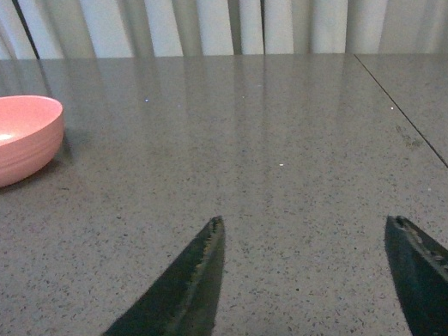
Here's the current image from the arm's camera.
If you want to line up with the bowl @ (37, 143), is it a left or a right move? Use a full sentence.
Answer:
The side of the gripper that the bowl is on is the left.
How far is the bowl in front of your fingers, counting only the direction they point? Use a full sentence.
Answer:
The forward offset of the bowl from the gripper's fingertips along the gripper's axis is 19.2 centimeters.
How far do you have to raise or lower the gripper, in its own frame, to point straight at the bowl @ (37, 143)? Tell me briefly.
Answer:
Shift 8.1 centimeters down.
